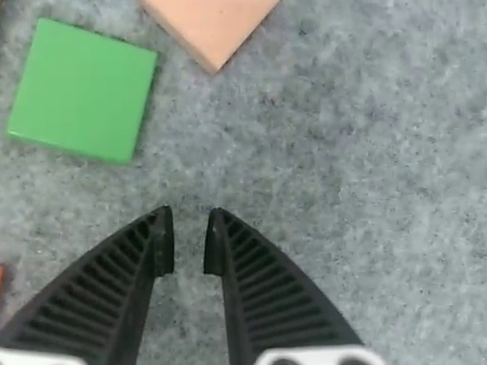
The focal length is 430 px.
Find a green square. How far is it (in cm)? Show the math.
Position in the image: (85, 84)
Opposite edges: (23, 76), (144, 107)
Apparent size = sqrt((144 - 23)^2 + (107 - 76)^2) = 125 px
Real size ≈ 3.3 cm
Depth = focal length * real size / apparent size = 430 * 3.3 / 125 = 11.4 cm
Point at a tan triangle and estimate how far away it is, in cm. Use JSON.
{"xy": [211, 25], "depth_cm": 13.3}
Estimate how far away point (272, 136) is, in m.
0.143
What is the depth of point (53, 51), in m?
0.119
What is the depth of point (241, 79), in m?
0.141
